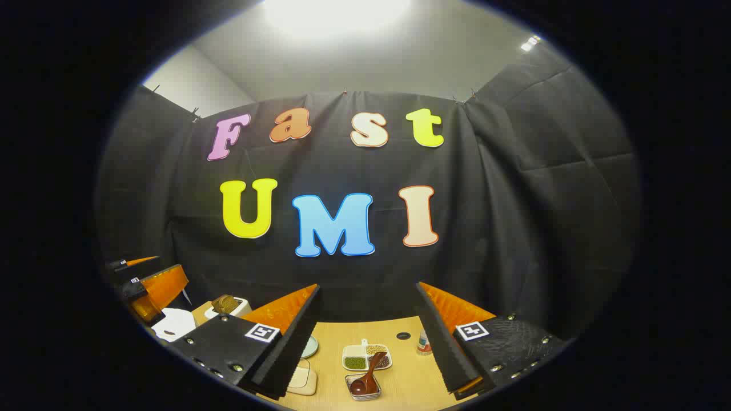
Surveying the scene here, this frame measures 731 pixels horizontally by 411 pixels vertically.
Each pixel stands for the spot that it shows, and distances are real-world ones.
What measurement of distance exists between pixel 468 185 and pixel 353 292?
779mm

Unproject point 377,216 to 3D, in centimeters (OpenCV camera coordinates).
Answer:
(4.6, 3.8, 78.1)

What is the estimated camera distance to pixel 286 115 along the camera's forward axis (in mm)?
818

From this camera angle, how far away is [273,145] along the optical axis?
2.564 feet

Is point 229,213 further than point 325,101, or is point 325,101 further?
point 325,101

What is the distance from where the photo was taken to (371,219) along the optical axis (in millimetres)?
778

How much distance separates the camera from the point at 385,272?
0.748 metres

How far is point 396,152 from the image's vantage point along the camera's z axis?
0.849 metres

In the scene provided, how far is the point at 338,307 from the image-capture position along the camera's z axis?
0.712 m

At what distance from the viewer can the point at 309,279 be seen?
0.718 metres

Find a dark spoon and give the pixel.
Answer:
(365,377)

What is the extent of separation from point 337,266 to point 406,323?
0.411m

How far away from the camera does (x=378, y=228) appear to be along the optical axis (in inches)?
30.48

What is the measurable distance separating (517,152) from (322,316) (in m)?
1.266

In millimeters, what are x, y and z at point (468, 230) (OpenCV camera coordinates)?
(467, 114, 739)

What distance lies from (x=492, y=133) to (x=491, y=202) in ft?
1.460

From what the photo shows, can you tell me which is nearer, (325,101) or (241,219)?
(241,219)

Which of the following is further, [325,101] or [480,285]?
[325,101]
